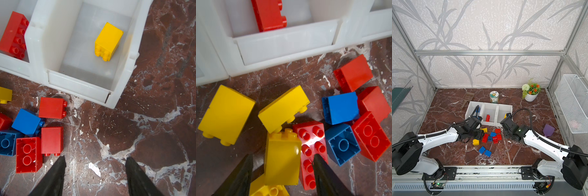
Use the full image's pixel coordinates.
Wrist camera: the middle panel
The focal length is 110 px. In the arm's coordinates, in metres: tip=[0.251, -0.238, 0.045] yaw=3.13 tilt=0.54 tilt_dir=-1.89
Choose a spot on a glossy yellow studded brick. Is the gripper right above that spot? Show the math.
Glossy yellow studded brick: at (282, 167)
Spot straight below the gripper: (280, 156)
Offset right in the picture ≈ 0.001 m
Offset up in the picture ≈ -0.010 m
Picture right, in the arm's axes = (cos(yaw), sin(yaw)) = (cos(3.13), sin(3.13)) = (-1.000, 0.012)
Picture up, in the arm's axes = (-sin(yaw), cos(yaw)) = (-0.012, -1.000)
Move = offset right * picture right + offset up * picture up = 0.001 * (-1.000, 0.012) + (-0.010) * (-0.012, -1.000) = (-0.001, 0.010) m
Target = tip + move = (0.251, -0.238) + (-0.001, 0.010) = (0.250, -0.228) m
Length of the move = sqrt((-0.001)^2 + 0.010^2) = 0.010 m
Lined up (within 0.02 m)? 0.010 < 0.02, so yes
